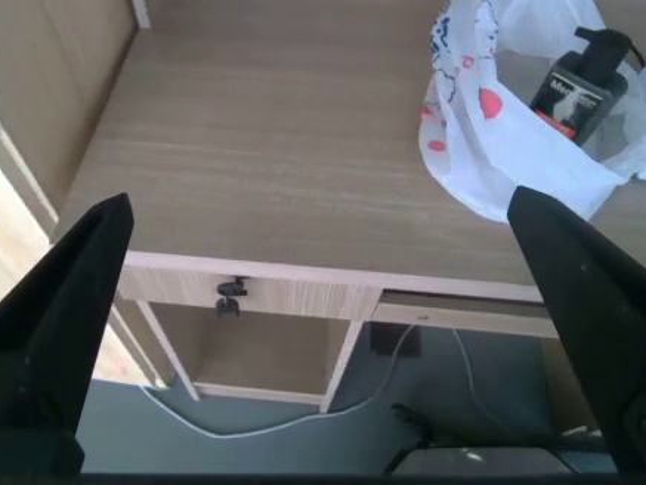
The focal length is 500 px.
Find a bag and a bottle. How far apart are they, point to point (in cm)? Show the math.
Bag: at (518, 6), depth ≈ 55.7 cm
Bottle: at (584, 87), depth ≈ 42.6 cm
Offset in the image plane ≈ 13.0 cm
Depth offset = 55.7 - 42.6 = 13.1 cm
Total distance = sqrt(offset in the image plane^2 + depth offset^2) = sqrt(13.0^2 + 13.1^2) = 18.5 cm
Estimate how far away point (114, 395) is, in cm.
103.6
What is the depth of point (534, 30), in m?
0.553
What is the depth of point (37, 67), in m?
0.436
